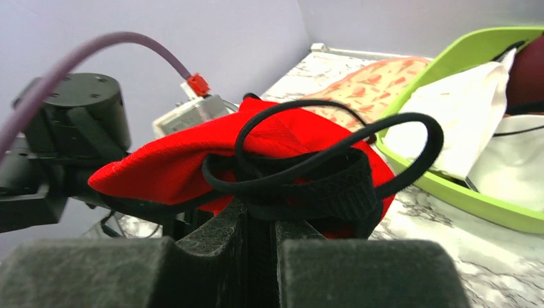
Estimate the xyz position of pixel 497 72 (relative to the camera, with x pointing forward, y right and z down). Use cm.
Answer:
(32.5, 26.3, -9.8)

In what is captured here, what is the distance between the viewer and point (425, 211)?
0.404 m

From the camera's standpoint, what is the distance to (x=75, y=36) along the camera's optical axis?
1.679ft

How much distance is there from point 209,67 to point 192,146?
65.6cm

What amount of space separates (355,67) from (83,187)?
2.144 ft

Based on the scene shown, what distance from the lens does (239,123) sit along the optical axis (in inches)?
4.03

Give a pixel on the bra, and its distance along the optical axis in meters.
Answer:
(211,158), 0.101 meters

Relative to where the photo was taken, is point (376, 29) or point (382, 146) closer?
point (382, 146)

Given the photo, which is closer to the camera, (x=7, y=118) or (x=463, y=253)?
(x=463, y=253)

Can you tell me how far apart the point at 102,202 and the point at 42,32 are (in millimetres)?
429

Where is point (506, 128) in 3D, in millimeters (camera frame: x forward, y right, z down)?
(338, 285, -34)

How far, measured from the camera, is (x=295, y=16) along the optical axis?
2.684 feet

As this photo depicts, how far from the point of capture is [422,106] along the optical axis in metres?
0.408

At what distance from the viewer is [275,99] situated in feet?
2.435

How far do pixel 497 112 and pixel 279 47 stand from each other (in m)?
0.613

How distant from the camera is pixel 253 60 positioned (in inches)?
30.58

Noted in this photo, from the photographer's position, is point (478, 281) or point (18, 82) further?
point (18, 82)

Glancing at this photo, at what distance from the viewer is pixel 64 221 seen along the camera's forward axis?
24.32 inches
